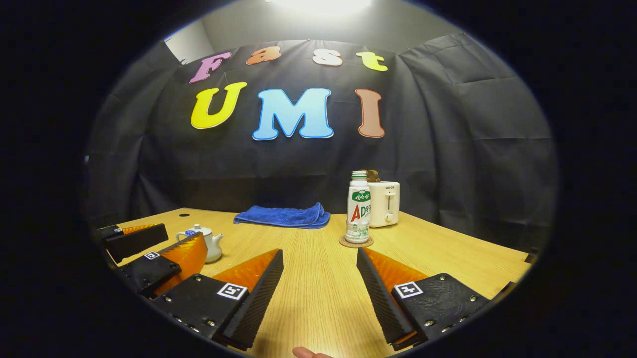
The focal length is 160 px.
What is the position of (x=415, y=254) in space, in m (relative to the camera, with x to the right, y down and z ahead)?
(0.217, 0.183, 0.276)

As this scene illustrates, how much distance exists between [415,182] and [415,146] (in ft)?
0.686

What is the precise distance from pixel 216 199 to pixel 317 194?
0.496 metres

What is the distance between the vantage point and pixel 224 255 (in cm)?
27.5

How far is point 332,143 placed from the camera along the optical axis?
0.680 meters

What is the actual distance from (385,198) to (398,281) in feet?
1.391

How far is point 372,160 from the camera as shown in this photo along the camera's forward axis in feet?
2.357

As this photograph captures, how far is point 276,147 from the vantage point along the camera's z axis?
0.648 meters

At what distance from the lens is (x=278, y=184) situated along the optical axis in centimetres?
67.1

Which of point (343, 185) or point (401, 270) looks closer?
point (401, 270)

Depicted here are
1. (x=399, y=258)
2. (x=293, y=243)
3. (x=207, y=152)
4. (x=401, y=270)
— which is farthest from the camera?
(x=207, y=152)

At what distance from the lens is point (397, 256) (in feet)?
0.929

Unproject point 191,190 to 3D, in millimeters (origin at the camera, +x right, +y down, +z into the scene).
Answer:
(-660, 41, 625)

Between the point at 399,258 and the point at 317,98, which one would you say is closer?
the point at 399,258

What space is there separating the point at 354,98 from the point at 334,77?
178 mm

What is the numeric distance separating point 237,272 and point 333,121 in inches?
28.23

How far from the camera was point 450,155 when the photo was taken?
56.0 centimetres

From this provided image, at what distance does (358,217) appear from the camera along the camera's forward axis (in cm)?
36.8

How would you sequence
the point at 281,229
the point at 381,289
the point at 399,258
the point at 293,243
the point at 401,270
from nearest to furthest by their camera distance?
the point at 381,289 < the point at 401,270 < the point at 399,258 < the point at 293,243 < the point at 281,229

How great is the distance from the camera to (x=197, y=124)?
23.18 inches

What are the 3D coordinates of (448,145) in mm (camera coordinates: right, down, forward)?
(630, -209, 565)

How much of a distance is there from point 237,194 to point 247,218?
19.5 cm
